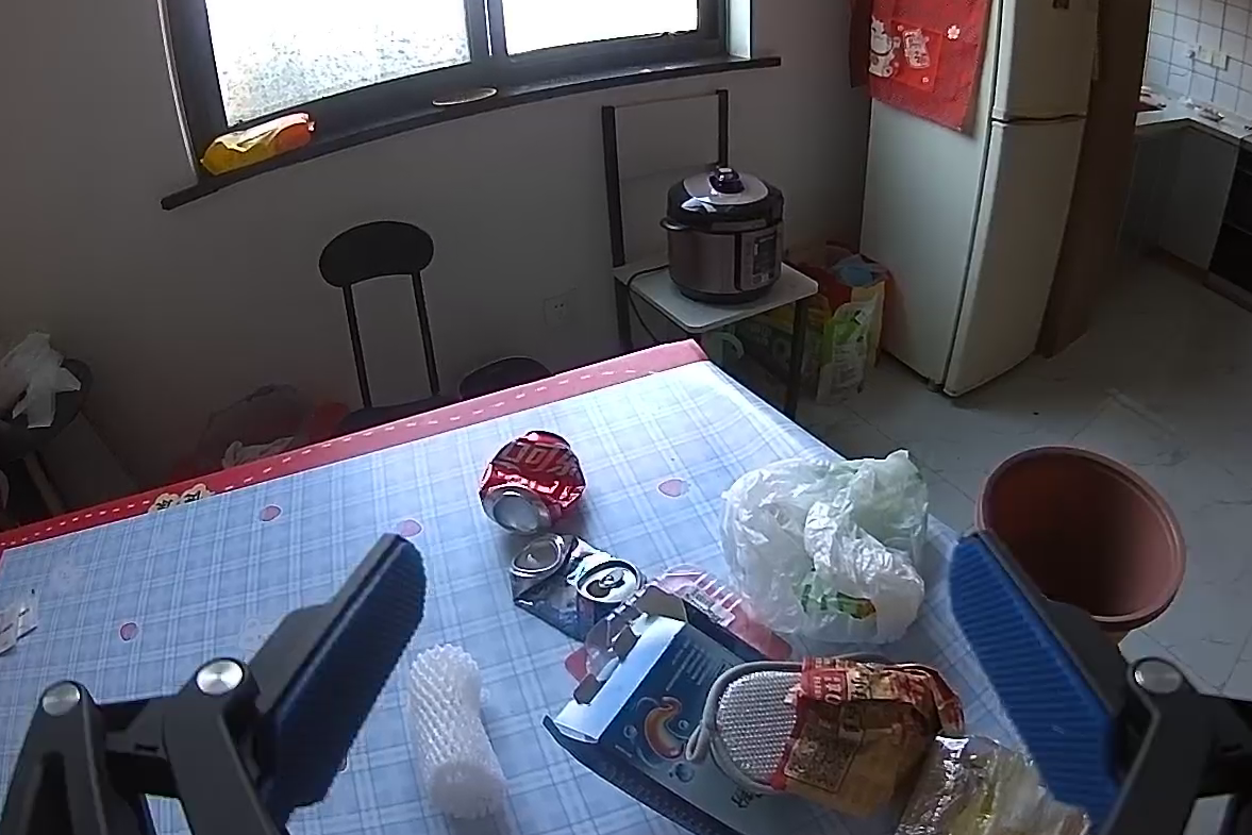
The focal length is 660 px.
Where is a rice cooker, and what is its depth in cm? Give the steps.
Position in the image: (724, 231)
Endpoints: (722, 165), (722, 303)
Apparent span = 303 − 165 = 138 px
Actual span ≈ 32.1 cm
Distance from the camera = focal length × actual span / apparent span = 660 × 32.1 / 138 = 153.5 cm
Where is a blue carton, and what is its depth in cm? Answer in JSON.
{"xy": [680, 725], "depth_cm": 36.7}
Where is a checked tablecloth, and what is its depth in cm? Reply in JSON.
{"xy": [159, 614], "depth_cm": 47.1}
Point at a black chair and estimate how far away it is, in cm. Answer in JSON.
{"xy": [378, 251], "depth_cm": 118.6}
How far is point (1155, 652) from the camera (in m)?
1.100
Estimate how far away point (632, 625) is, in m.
0.434
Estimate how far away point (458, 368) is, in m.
1.633
